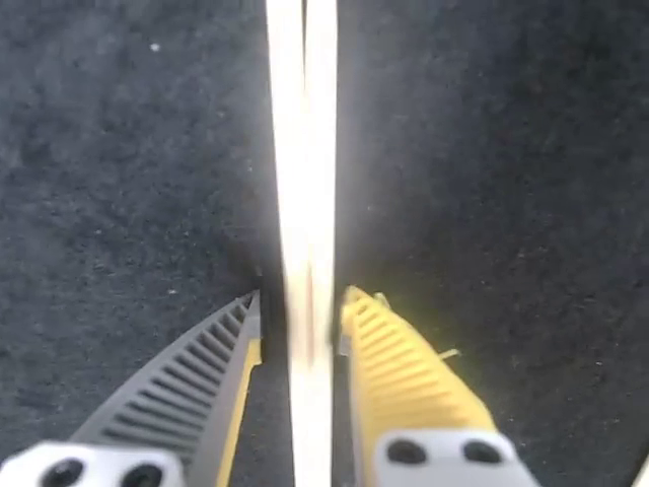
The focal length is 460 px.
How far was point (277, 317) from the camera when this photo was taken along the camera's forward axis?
12.7 cm

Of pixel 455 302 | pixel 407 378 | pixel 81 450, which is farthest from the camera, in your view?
pixel 455 302

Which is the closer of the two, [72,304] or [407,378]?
[407,378]

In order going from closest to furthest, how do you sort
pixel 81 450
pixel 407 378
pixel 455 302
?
pixel 81 450 → pixel 407 378 → pixel 455 302

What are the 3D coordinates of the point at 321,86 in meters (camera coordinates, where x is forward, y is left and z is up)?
(0.099, -0.002, 0.032)

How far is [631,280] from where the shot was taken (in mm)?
118

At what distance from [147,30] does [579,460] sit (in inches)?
7.15

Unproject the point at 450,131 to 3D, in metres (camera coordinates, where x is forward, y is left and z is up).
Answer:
(0.101, -0.030, 0.023)

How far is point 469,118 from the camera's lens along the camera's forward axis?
0.325 ft

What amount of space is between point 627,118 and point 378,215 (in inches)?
2.20

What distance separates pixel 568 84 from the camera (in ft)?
0.309

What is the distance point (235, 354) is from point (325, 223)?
1.48 inches

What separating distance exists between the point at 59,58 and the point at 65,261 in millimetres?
51

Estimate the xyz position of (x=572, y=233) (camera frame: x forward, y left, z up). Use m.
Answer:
(0.110, -0.062, 0.001)

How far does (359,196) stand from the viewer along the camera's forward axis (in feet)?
0.363

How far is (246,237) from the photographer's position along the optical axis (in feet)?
0.385

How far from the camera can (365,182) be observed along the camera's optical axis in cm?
10.9

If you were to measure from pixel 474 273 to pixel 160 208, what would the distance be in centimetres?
8.0

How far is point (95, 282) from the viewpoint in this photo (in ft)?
0.406

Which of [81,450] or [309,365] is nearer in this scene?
[81,450]

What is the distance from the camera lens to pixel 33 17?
0.298 ft

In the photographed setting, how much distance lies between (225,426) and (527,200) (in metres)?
0.081

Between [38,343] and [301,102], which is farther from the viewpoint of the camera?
[38,343]
